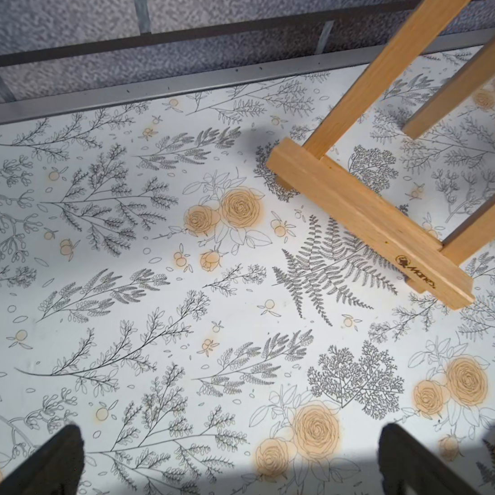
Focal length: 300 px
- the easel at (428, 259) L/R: right
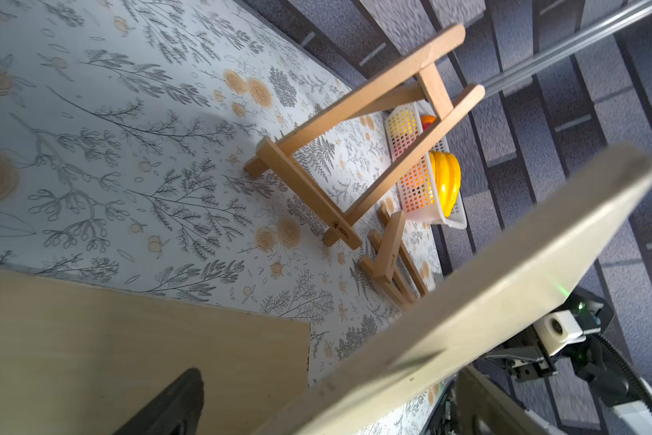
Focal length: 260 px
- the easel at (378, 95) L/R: right
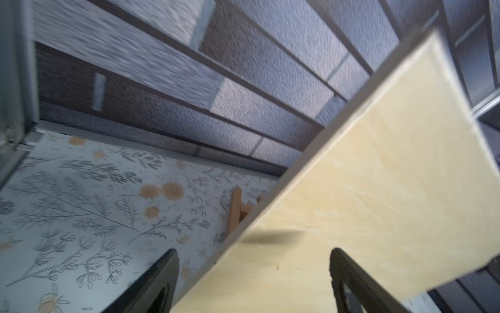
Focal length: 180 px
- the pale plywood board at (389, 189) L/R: right
